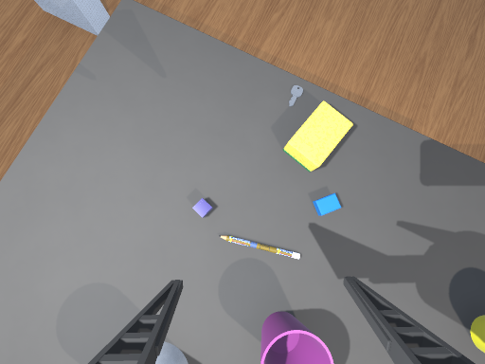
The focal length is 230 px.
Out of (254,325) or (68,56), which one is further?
(68,56)

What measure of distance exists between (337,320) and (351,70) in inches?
57.94

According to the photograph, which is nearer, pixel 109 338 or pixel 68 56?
pixel 109 338

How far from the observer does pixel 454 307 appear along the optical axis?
1.127 feet

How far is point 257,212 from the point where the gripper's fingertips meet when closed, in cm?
24.2

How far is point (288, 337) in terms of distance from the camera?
32.4 centimetres

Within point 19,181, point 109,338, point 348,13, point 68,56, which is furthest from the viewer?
point 348,13

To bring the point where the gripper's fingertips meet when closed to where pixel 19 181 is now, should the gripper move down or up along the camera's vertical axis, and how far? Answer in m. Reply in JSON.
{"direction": "up", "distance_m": 0.049}

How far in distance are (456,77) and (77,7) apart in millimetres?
2178

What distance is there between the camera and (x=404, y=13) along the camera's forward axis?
1.48 m

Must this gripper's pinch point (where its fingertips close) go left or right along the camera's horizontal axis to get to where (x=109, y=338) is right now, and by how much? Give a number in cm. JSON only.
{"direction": "left", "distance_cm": 19.2}

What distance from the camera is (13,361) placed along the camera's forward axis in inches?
12.16

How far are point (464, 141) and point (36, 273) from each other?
193.2cm

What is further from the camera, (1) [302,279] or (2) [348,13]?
(2) [348,13]

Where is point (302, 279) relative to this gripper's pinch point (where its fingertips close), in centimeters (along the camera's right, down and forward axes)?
(7.8, 9.4, 22.9)

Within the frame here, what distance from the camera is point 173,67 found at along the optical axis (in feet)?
1.26

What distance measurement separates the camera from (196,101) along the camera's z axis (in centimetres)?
37.5

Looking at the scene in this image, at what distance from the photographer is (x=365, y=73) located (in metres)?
1.40

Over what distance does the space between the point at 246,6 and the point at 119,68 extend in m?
1.40

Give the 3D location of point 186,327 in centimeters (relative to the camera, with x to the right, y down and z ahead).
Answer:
(-7.7, 20.2, 32.4)

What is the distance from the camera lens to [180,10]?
4.640ft

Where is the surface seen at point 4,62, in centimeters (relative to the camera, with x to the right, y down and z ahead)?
(-134.7, -67.7, 131.6)

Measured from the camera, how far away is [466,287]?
1.144 ft

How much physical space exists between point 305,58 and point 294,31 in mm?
188

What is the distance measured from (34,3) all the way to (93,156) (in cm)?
176.1

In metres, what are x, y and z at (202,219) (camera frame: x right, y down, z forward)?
(-0.060, 0.056, 0.348)

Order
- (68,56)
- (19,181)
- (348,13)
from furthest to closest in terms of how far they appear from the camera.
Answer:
(348,13) > (68,56) > (19,181)
